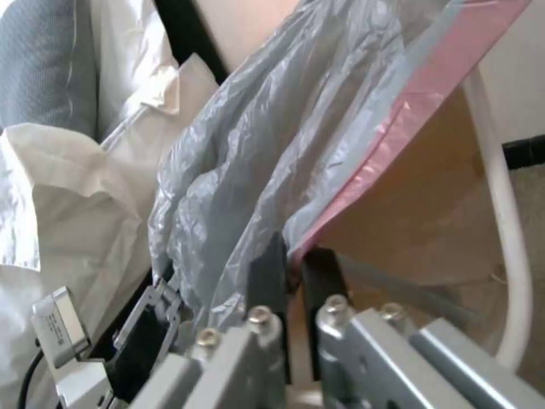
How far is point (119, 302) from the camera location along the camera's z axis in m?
0.516

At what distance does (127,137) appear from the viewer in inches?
23.49

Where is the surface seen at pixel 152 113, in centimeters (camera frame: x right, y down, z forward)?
(-27.9, -16.4, 63.9)

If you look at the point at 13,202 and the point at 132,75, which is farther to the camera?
the point at 132,75

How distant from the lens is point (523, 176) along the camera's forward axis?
581 millimetres

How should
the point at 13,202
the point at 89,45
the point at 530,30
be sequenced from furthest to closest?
the point at 89,45 → the point at 530,30 → the point at 13,202

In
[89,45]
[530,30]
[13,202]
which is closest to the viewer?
[13,202]

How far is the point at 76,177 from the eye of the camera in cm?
43.6

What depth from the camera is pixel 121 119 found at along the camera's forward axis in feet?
2.227

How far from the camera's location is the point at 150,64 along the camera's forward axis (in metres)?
0.686

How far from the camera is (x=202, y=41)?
0.784 m

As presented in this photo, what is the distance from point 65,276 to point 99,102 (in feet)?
1.303

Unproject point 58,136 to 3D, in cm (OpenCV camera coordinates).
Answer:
(-33.6, -8.3, 42.7)

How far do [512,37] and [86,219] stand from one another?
0.781 m

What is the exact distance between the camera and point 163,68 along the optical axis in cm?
69.4

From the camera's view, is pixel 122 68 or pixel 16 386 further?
pixel 122 68

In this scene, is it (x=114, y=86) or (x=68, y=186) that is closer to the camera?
(x=68, y=186)

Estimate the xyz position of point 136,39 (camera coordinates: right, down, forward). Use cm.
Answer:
(-34.0, -31.4, 68.2)

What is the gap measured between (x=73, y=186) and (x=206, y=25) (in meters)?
0.526

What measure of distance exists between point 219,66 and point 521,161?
0.766 meters

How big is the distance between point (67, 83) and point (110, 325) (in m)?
0.407

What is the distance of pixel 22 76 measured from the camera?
57.5cm

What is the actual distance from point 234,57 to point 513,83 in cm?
65.3
